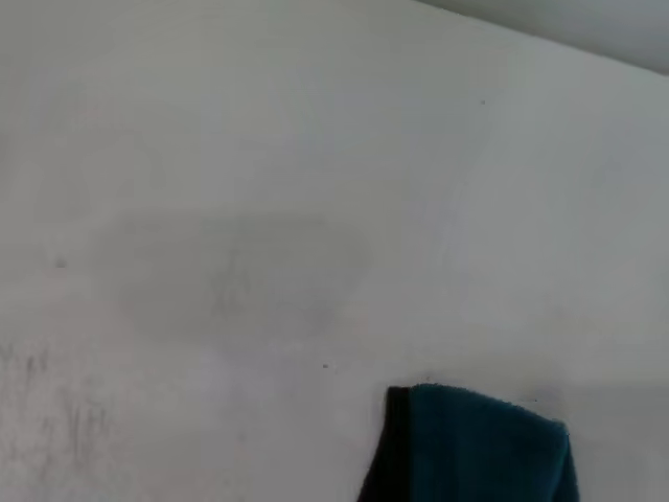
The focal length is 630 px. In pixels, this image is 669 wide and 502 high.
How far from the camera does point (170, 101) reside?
32.5 cm

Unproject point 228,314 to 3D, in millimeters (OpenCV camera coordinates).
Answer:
(-47, 26, 264)

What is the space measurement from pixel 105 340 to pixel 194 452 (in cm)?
6.0

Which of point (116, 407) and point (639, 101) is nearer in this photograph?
point (116, 407)

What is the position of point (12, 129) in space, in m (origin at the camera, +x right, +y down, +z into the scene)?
(-0.160, -0.060, 0.310)

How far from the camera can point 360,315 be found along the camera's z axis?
0.267 m

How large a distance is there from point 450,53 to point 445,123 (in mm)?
52

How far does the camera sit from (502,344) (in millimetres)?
267

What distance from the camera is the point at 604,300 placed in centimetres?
28.3

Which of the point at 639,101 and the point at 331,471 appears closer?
the point at 331,471

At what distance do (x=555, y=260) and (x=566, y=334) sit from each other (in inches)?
1.40

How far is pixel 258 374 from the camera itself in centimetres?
25.2

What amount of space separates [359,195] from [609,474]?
157mm

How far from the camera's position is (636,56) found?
369 mm

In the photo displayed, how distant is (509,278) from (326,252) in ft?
0.270

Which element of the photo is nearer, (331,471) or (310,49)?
(331,471)

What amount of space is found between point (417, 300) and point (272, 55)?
16.2 cm

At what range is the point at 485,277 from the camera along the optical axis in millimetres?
282

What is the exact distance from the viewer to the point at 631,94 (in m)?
0.351

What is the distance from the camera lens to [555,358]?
267 mm

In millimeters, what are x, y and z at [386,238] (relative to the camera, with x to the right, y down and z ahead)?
(20, -6, 286)
